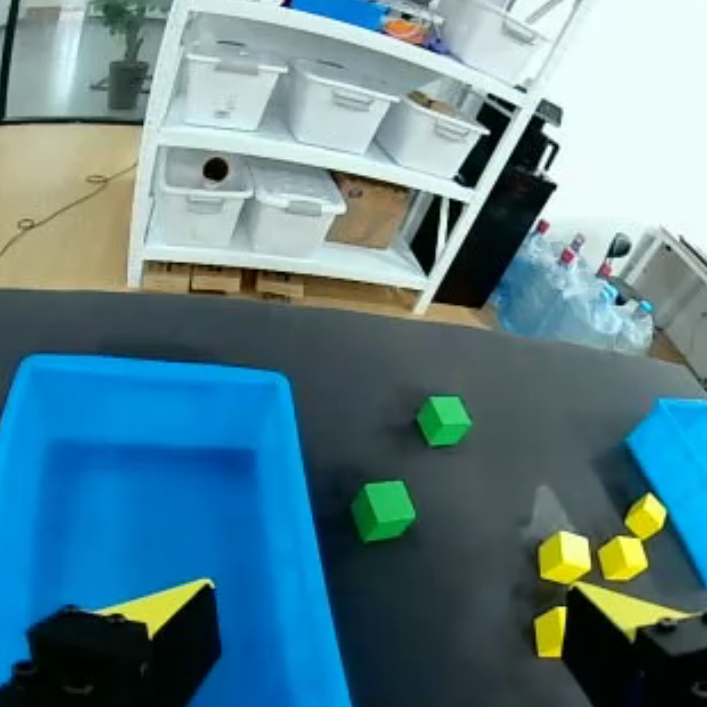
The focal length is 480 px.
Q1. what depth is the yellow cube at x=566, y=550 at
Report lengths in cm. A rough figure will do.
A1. It's 34 centimetres away.

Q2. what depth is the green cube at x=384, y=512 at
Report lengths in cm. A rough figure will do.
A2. It's 31 centimetres away.

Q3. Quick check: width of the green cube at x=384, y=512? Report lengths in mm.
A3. Around 38 millimetres, I'd say.

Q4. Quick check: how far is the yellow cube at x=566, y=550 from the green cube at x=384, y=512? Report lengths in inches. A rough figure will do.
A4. About 6 inches apart.

